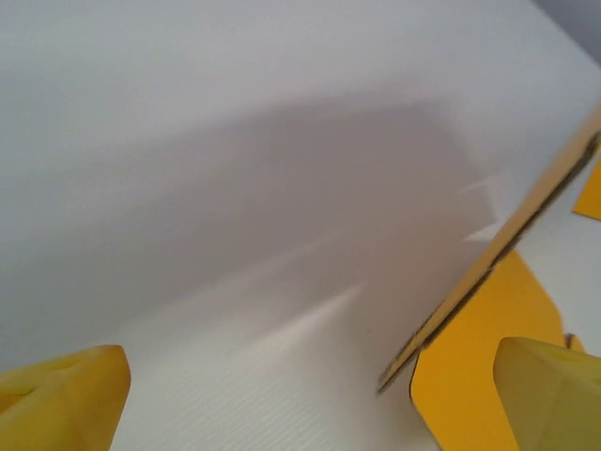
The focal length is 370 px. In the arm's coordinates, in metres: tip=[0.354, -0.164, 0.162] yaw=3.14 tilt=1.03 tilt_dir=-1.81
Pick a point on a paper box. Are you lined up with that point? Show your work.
Paper box: pixel (470, 365)
Where the gripper would land if lowered straight down: (215, 404)
Error right in the picture ≈ 0.179 m
Error up in the picture ≈ 0.029 m
Picture right, in the arm's axes = (cos(yaw), sin(yaw)) = (cos(3.14), sin(3.14)) = (-1.000, 0.002)
Picture up, in the arm's axes = (-sin(yaw), cos(yaw)) = (-0.002, -1.000)
Move = error right × picture right + error up × picture up = 0.179 × (-1.000, 0.002) + 0.029 × (-0.002, -1.000) = (-0.179, -0.029) m
Goal = tip + move = (0.354, -0.164) + (-0.179, -0.029) = (0.175, -0.193) m
Length of the move = √((-0.179)² + (-0.029)²) = 0.181 m
Lined up (within 0.02 m)? 0.181 ≥ 0.02, so no
